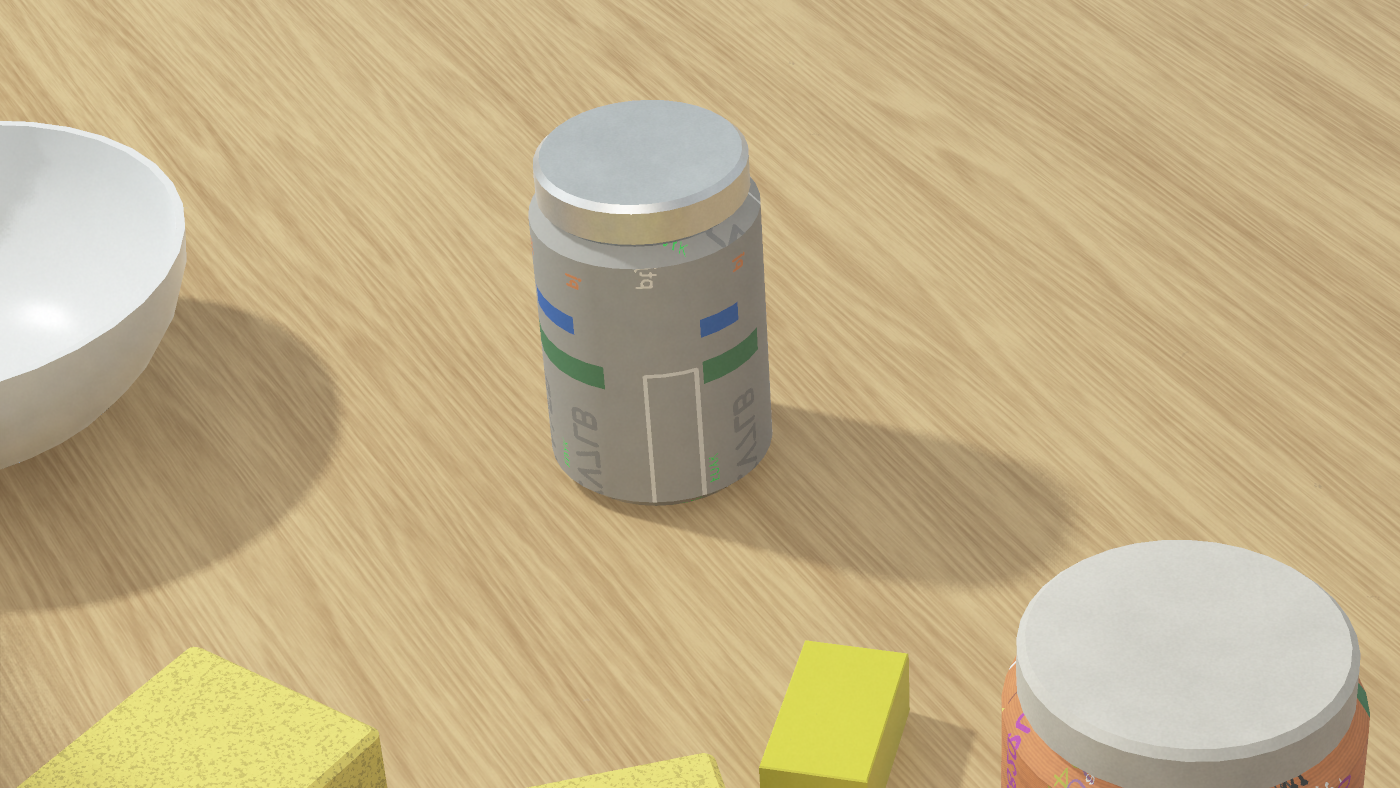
**Can you tell how far the jar at (651, 301) is from the camera, in cm? Digits only.**
93.2

**Give me the range from the camera to the block at (839, 719). In cm, please. Digits only.**
86.1

**Roughly how far is the block at (839, 719) from the jar at (651, 301) in the actual scene, in cm? Digits only.**
15.0

**From where this photo was taken, how far away is pixel (1027, 686), in cm? Digits only.**
69.8

**Which is closer: pixel (743, 345), pixel (775, 247)?**
pixel (743, 345)

